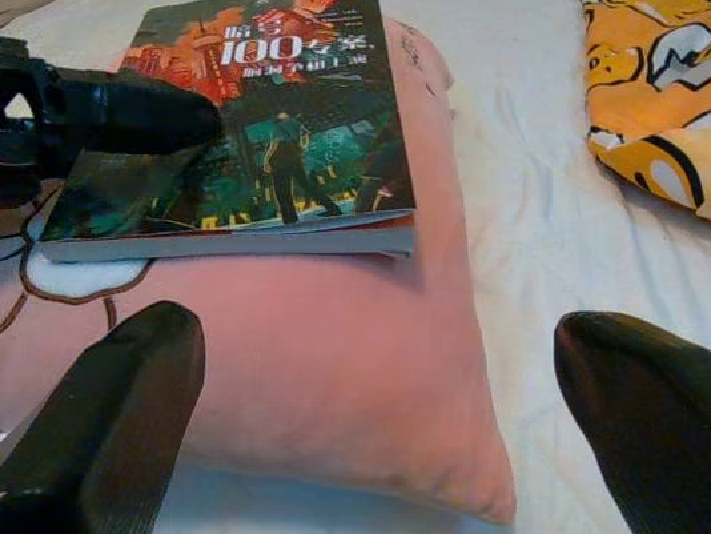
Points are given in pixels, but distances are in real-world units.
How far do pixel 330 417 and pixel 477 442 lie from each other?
0.060 metres

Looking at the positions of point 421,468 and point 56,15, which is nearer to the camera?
point 421,468

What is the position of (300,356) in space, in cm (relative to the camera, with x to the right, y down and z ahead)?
(-2.0, 3.2, 19.5)

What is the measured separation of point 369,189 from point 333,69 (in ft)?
0.297

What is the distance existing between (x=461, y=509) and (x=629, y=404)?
0.147m

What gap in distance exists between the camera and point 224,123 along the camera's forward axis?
0.249m

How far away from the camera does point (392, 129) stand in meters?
0.236

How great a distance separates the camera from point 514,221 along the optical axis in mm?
389

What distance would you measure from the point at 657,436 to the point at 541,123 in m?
0.456

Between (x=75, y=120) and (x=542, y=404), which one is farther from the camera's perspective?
(x=542, y=404)

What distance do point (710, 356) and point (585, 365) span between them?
2.1 cm

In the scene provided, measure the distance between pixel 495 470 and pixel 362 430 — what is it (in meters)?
0.058

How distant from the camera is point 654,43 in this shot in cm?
56.4

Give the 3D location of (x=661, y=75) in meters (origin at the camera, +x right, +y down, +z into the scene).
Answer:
(0.281, -0.177, 0.508)

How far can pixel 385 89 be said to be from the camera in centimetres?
25.6

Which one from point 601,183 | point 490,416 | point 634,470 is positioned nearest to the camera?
point 634,470

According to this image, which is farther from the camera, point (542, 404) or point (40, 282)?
point (542, 404)

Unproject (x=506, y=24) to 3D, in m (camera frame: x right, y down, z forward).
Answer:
(0.185, -0.297, 0.673)

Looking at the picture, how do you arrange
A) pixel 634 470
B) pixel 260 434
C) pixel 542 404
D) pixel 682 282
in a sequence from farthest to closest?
pixel 682 282
pixel 542 404
pixel 260 434
pixel 634 470

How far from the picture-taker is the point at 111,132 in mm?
208

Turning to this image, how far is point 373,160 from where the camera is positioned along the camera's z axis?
22.3 cm

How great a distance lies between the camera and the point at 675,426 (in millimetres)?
70

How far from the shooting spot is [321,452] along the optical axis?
0.639ft
